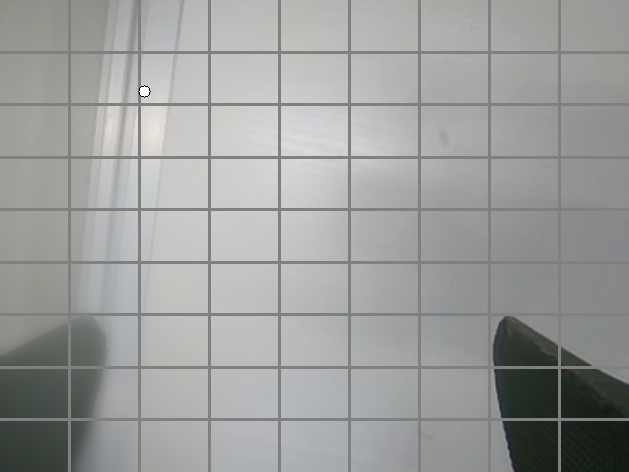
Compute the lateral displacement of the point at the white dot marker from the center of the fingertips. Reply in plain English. Best guess: 9.9 cm left.
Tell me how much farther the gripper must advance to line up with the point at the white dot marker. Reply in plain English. 23.6 cm forward.
